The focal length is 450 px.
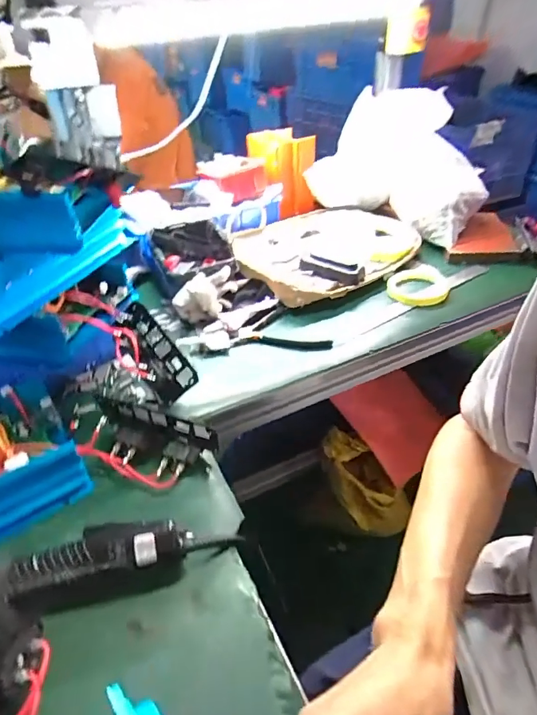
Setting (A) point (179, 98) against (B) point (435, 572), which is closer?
(B) point (435, 572)

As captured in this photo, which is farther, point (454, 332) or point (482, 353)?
point (482, 353)

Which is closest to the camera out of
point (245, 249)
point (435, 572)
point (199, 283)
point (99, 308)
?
point (435, 572)

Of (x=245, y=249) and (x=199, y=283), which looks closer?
(x=199, y=283)

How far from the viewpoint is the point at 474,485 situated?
348mm

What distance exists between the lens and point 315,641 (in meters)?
1.104

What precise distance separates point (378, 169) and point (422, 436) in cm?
65.2

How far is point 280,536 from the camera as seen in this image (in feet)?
3.922

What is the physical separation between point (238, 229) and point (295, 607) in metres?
0.933

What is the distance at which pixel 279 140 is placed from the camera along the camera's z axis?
906 millimetres

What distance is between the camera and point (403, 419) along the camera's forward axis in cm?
115.0

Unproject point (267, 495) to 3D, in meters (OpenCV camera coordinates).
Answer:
(-0.004, 0.368, 1.198)

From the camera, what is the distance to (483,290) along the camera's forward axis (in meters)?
0.697

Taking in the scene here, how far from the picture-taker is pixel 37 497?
0.441m

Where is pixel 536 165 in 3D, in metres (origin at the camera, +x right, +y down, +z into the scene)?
(0.947, -0.680, 1.593)

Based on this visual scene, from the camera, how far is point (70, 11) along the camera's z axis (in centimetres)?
59.1

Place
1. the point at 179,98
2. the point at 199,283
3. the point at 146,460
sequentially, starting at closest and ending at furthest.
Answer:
the point at 146,460 < the point at 199,283 < the point at 179,98

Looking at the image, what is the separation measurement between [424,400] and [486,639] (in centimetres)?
78.5

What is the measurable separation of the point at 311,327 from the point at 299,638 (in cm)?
86.1

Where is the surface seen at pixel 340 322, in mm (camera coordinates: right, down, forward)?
(107, -51, 668)

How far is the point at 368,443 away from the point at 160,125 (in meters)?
1.191

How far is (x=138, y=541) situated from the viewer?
1.243ft

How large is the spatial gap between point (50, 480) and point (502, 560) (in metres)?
0.463
